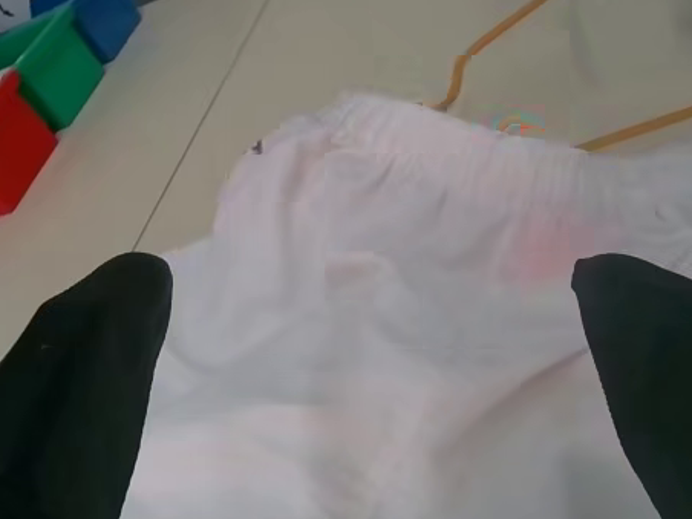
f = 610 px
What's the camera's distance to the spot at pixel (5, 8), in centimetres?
Approximately 75 cm.
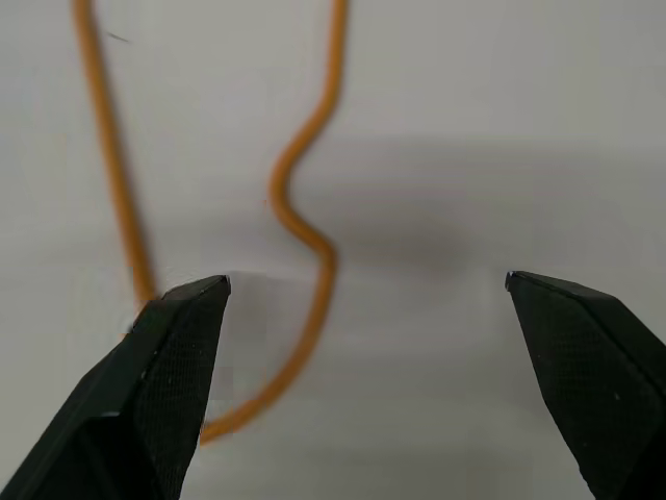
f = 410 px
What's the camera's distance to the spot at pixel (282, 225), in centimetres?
Approximately 11 cm.
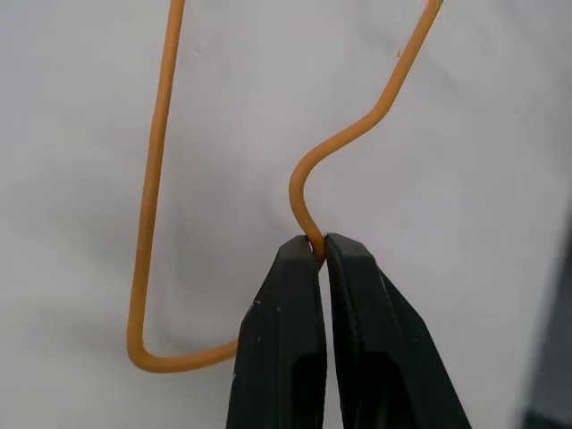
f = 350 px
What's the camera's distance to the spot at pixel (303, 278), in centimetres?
Approximately 7 cm.
